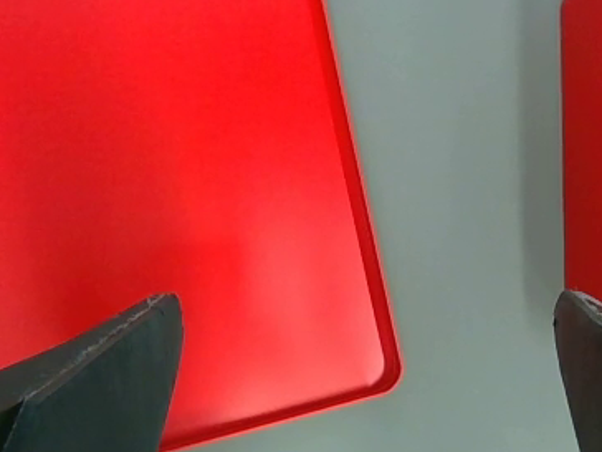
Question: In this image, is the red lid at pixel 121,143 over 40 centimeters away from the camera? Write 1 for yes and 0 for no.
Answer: 0

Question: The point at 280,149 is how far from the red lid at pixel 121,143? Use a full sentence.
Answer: The distance of the red lid at pixel 121,143 from the point at 280,149 is about 7.4 centimeters.

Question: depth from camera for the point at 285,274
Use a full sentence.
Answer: The distance between the camera and the point at 285,274 comes out to 31.4 centimeters.

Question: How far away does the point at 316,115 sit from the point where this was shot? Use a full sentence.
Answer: Relative to the camera, the point at 316,115 sits at a depth of 32.4 centimeters.

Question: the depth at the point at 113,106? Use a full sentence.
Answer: The point at 113,106 is at a depth of 30.9 centimeters.

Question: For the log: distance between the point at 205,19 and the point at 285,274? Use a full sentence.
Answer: The real-world distance between the point at 205,19 and the point at 285,274 is approximately 12.9 centimeters.

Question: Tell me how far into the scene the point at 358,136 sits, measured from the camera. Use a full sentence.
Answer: The camera is separated from the point at 358,136 by 32.7 centimeters.

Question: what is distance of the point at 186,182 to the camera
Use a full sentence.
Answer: In camera coordinates, the point at 186,182 has a depth of 31.1 centimeters.

